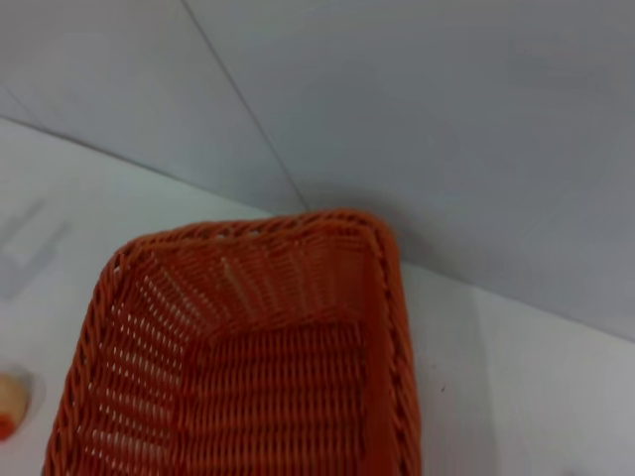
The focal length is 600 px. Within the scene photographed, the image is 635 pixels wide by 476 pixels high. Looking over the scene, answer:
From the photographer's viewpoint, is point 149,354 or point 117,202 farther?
point 117,202

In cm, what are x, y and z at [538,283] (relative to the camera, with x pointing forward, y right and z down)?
(34.7, 12.3, 2.5)

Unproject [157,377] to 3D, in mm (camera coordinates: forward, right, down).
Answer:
(411, -113, 94)

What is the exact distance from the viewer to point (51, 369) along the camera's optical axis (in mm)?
478

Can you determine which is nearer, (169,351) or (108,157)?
(169,351)

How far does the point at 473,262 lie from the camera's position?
0.368 metres

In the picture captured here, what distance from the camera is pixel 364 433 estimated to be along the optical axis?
35.9 centimetres

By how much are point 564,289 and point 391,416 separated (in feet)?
0.422

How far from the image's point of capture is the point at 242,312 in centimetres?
42.6

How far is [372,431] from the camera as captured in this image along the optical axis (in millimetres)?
337

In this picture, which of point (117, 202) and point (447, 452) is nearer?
point (447, 452)

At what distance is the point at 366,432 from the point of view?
357 mm

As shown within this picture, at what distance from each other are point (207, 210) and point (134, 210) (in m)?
0.079

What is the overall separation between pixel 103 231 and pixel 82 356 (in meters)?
0.203

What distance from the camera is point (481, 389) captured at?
360 millimetres

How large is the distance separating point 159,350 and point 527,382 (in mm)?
241

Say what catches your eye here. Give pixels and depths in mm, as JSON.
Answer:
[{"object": "orange basket", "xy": [259, 356], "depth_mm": 417}, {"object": "pastry", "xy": [11, 403], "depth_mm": 452}]

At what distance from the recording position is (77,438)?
34.8 centimetres
